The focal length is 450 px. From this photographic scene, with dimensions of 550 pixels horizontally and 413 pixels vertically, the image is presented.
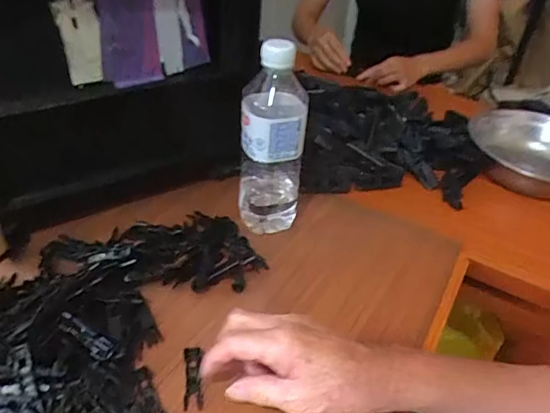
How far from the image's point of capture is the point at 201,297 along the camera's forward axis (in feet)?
1.445

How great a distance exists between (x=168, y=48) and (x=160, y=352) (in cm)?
29.4

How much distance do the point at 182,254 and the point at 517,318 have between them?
43.0 cm

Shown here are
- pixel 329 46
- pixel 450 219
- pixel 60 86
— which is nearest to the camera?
pixel 60 86

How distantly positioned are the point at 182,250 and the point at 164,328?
3.90 inches

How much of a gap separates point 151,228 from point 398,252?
0.287 m

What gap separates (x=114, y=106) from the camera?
0.472 m

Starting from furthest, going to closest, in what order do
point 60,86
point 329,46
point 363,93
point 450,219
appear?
point 329,46
point 363,93
point 450,219
point 60,86

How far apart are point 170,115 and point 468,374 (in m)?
0.394

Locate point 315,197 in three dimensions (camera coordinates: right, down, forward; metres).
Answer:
(0.053, -0.012, 0.595)

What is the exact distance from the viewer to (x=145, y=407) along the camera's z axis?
35.0 cm

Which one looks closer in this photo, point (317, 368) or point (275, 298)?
point (317, 368)

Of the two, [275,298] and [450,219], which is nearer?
[275,298]

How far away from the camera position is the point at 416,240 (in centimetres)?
54.7

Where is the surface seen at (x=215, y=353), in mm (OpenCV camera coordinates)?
(-44, 110, 338)

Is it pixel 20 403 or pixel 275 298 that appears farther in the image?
pixel 275 298

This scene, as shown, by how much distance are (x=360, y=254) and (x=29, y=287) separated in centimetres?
34.9

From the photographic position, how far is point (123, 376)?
1.194ft

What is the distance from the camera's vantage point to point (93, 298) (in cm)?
40.9

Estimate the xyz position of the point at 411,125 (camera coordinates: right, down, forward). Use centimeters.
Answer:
(20.9, -12.3, 69.3)

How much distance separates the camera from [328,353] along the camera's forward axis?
31.9 centimetres

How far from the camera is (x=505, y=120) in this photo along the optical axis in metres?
0.766

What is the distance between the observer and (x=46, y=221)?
489mm
